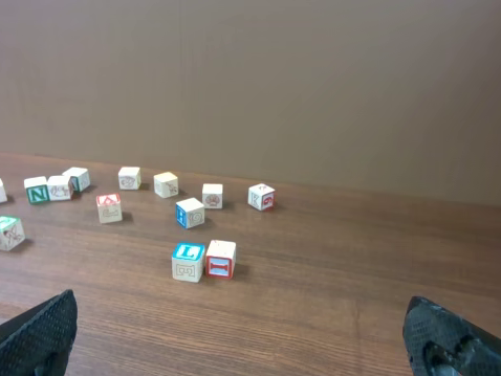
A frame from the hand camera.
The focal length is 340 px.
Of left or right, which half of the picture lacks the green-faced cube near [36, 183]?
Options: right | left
right
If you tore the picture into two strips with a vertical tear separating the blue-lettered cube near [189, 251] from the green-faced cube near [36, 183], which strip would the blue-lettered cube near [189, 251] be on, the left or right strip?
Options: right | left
right
